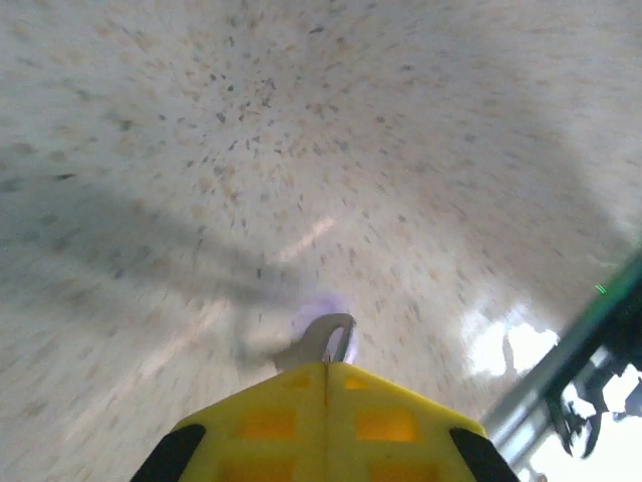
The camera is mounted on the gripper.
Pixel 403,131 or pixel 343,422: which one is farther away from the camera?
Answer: pixel 403,131
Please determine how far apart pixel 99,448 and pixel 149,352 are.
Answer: 35 mm
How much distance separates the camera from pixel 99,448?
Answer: 125 mm
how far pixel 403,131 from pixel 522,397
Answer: 193 mm
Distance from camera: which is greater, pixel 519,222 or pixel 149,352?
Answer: pixel 519,222
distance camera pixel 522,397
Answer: 242 mm
